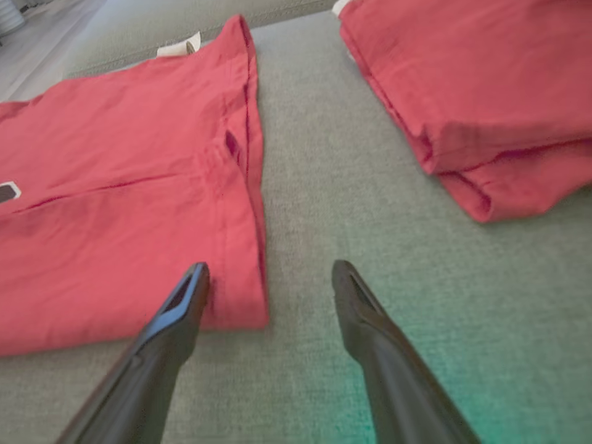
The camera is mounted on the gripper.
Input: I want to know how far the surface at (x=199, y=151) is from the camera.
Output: About 0.154 meters
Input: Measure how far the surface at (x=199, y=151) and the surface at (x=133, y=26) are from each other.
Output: About 0.422 meters
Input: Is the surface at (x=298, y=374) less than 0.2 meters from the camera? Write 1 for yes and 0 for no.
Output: 1
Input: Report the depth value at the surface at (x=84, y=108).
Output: About 0.213 meters
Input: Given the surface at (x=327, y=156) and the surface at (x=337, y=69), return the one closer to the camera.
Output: The surface at (x=327, y=156)
